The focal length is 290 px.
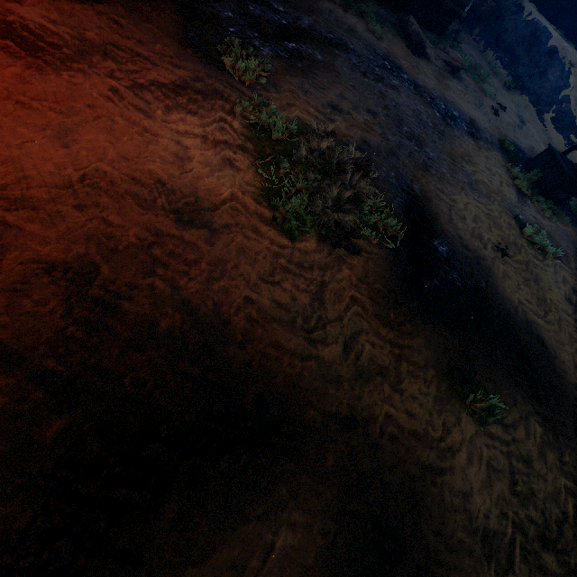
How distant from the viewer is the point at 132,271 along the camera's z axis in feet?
8.74

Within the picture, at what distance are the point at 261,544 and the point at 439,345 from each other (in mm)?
3182

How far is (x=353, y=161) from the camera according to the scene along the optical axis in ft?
16.1

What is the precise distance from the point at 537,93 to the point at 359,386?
2080 cm

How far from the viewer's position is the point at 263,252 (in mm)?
3414

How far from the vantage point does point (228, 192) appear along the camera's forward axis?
11.7ft

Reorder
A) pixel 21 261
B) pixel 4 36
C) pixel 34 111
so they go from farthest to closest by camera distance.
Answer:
pixel 4 36 → pixel 34 111 → pixel 21 261

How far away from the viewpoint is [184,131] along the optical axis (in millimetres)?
3688

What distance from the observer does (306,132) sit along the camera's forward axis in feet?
16.0

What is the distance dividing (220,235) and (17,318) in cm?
187

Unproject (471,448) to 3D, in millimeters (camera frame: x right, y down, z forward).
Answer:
(2233, 1958, 3529)

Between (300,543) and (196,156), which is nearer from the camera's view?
(300,543)

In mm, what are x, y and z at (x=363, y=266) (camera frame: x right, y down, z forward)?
(1058, -310, 4055)

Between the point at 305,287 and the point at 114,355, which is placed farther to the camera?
the point at 305,287

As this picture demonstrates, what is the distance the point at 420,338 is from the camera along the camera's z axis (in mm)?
3939

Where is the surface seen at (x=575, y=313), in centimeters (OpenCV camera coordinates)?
(664, 57, 667)

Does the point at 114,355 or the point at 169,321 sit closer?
the point at 114,355

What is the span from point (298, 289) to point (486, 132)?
429 inches

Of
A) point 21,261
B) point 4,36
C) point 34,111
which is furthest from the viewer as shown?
point 4,36

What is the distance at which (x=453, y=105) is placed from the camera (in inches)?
379

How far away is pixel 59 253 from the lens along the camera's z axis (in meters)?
2.46

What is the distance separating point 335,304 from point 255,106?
3.36m

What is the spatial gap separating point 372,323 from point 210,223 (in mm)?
2314
